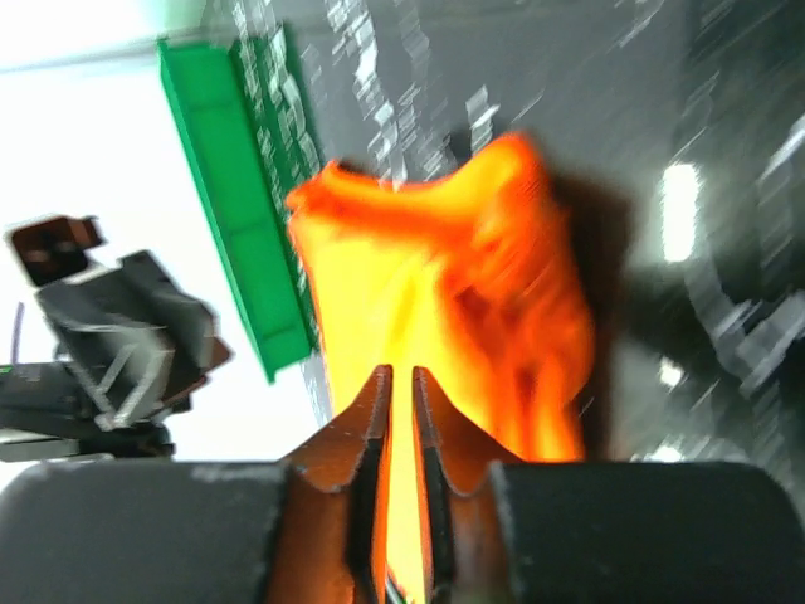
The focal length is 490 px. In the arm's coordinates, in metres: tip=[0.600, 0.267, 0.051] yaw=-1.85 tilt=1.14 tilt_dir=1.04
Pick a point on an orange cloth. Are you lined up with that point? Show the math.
Orange cloth: at (445, 276)
Going straight down, the gripper lands at: (508, 334)
Error right in the image ≈ 0.005 m (measured in the arm's xy plane; from this camera angle, the point appears left of the landing spot)
Error up in the image ≈ 0.035 m
Image right, in the arm's axes = (cos(yaw), sin(yaw)) = (cos(-1.85), sin(-1.85)) = (-0.276, -0.961)
Image up, in the arm's axes = (-sin(yaw), cos(yaw)) = (0.961, -0.276)
Move = error right * image right + error up * image up = 0.005 * (-0.276, -0.961) + 0.035 * (0.961, -0.276) = (0.032, -0.014) m
New position = tip + move = (0.600, 0.267) + (0.032, -0.014) = (0.632, 0.253) m
Distance to move = sqrt(0.032^2 + (-0.014)^2) = 0.035 m
Lined up (within 0.02 m)? 0.035 >= 0.02, so no
